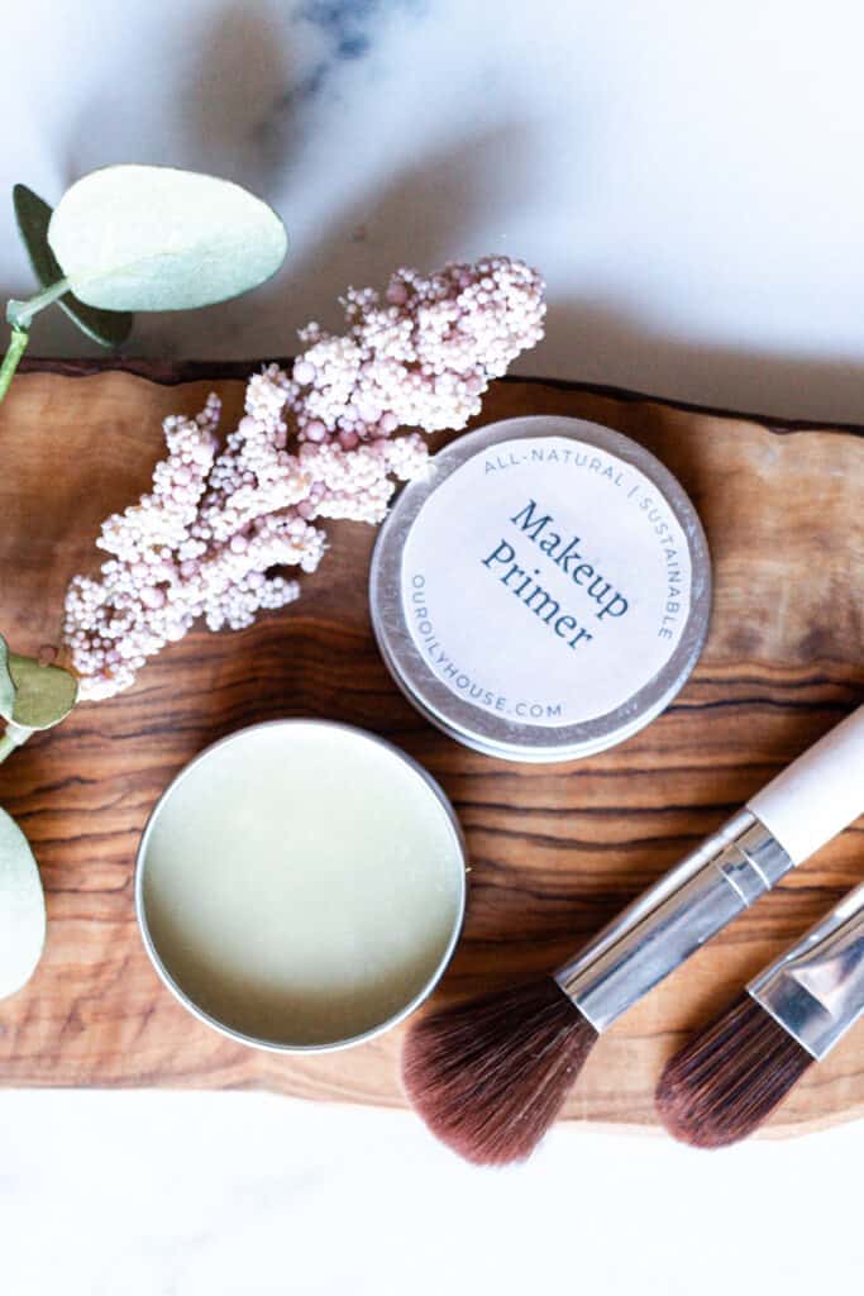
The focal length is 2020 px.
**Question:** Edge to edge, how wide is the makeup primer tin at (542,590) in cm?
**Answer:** roughly 5.4 centimeters

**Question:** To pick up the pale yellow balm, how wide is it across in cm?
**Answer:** roughly 5.2 centimeters

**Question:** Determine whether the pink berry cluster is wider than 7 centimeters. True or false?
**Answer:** false

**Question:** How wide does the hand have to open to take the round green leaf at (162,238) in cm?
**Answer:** roughly 2.1 centimeters

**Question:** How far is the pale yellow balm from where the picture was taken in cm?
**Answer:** roughly 31.8 centimeters

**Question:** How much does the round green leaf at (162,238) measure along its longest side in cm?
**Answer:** roughly 3.6 centimeters

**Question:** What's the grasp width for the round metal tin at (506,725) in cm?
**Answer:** roughly 5.4 centimeters

